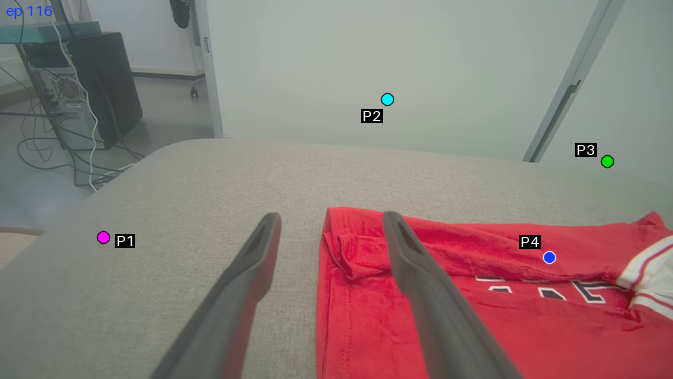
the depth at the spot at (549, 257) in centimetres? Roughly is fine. 25 cm.
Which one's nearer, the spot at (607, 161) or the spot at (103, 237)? The spot at (103, 237).
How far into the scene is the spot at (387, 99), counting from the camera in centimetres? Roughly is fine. 69 cm.
